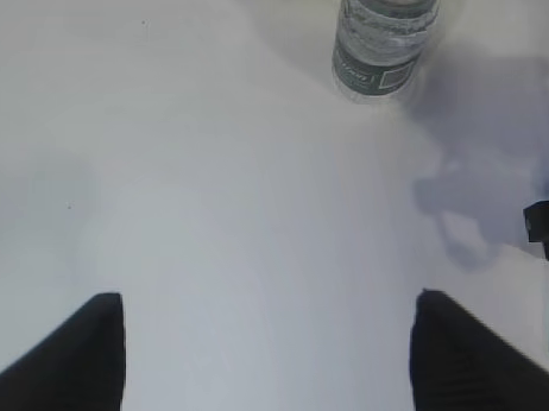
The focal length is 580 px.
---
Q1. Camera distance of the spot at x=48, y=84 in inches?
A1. Close to 18.6 inches.

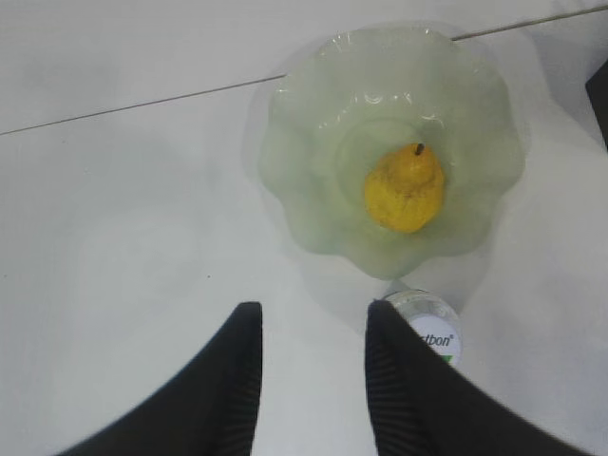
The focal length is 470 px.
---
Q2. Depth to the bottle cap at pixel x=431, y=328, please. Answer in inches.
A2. It's roughly 9.5 inches from the lens.

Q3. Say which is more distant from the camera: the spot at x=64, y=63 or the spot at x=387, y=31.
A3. The spot at x=64, y=63 is more distant.

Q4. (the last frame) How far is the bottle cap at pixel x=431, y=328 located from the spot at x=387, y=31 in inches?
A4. That's roughly 10.9 inches.

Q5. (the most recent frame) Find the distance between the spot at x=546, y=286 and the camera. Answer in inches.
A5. The spot at x=546, y=286 sits about 15.8 inches away.

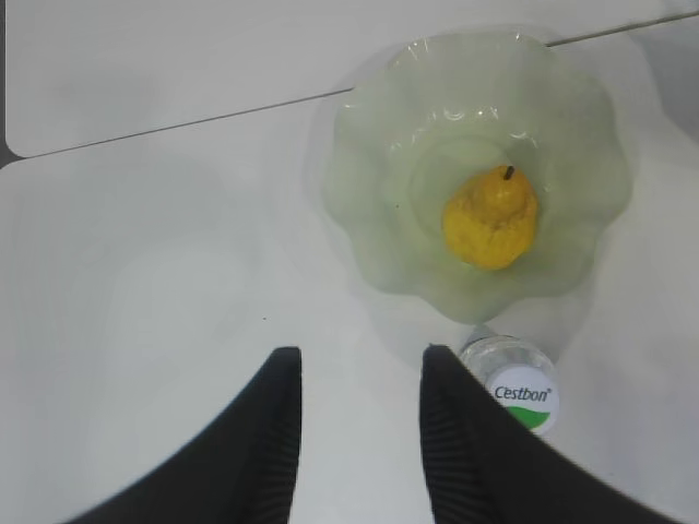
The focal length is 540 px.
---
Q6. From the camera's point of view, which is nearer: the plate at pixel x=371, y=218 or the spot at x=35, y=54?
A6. Looks like the plate at pixel x=371, y=218.

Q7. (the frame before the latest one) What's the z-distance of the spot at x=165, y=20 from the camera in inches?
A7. That's 20.1 inches.

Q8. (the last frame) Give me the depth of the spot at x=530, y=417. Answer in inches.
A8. I'd estimate 9.3 inches.

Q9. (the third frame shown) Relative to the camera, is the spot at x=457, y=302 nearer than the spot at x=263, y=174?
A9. yes

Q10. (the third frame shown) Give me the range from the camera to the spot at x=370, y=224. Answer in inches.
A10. Maybe 16.6 inches.

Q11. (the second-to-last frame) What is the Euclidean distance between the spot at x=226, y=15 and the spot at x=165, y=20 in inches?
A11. That's roughly 2.7 inches.

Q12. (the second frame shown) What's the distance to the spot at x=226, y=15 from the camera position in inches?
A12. Close to 19.7 inches.

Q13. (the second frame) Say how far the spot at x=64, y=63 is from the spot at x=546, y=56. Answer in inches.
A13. Approximately 19.6 inches.

